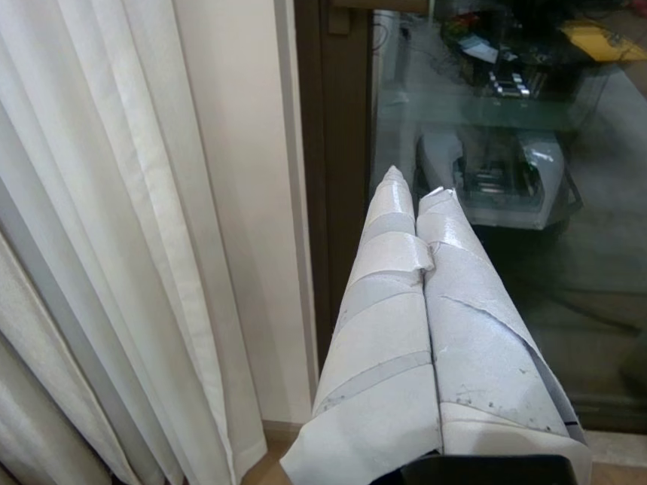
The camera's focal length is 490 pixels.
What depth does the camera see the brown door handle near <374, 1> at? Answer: 57.2 centimeters.
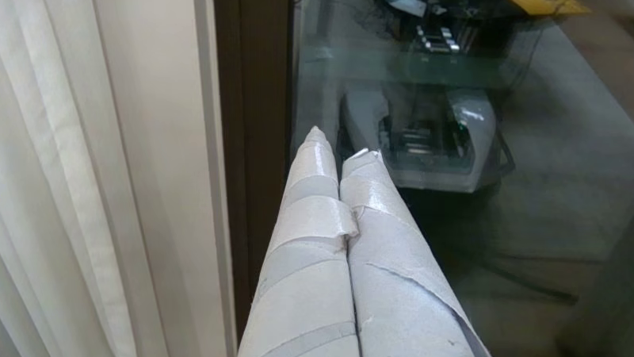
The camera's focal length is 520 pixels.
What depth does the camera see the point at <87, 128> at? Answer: 60.2 centimeters.
